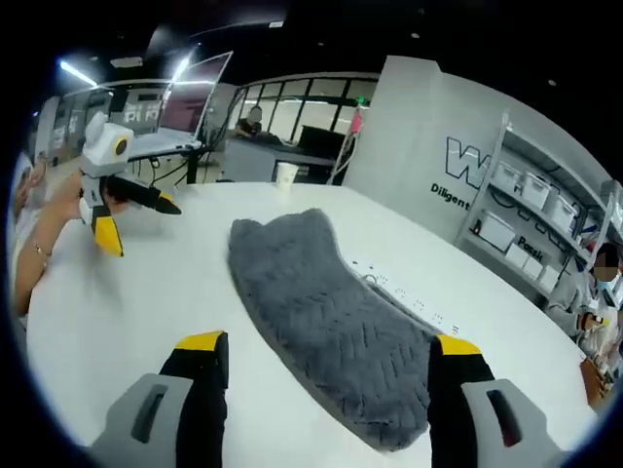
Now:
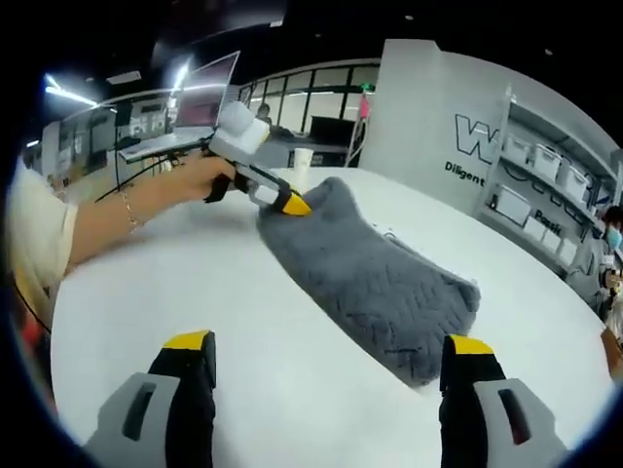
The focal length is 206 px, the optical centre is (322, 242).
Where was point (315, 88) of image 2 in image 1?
[310, 96]
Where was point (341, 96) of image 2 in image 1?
[334, 107]
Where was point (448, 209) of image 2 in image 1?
[432, 238]
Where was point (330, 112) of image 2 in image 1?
[322, 123]
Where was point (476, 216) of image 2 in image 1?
[458, 241]
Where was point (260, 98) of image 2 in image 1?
[254, 101]
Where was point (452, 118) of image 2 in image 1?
[443, 140]
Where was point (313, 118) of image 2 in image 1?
[304, 127]
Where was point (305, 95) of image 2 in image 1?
[299, 102]
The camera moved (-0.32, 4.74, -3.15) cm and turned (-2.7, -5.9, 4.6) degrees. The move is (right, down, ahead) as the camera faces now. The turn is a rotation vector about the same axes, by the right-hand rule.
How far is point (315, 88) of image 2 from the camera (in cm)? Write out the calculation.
In image 1: (310, 96)
Lens distortion: too large to triangulate
Depth ≈ 355.1 cm
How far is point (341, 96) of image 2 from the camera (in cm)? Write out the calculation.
In image 1: (334, 107)
Lens distortion: too large to triangulate
Depth ≈ 321.0 cm
